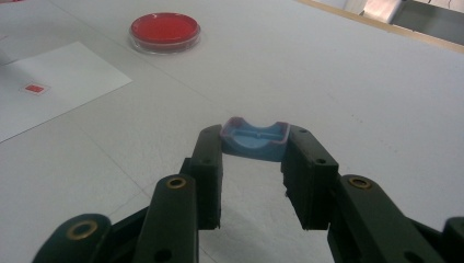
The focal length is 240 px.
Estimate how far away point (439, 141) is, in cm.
19.4
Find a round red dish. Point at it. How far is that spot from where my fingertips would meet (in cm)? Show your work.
Where the fingertips would meet: pixel (250, 145), depth ≈ 11.2 cm
Round red dish: pixel (164, 32), depth ≈ 26.5 cm
Forward = object depth - fingertip depth = 26.5 - 11.2 = 15.3 cm
Right of the fingertips ≈ -8.4 cm
Down from the fingertips ≈ -11.7 cm
Straight-line distance = √(forward² + right² + down²) = √(15.3² + (-8.4)² + (-11.7)²) = 21.0 cm
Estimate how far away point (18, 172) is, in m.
0.147
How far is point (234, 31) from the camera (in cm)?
30.7
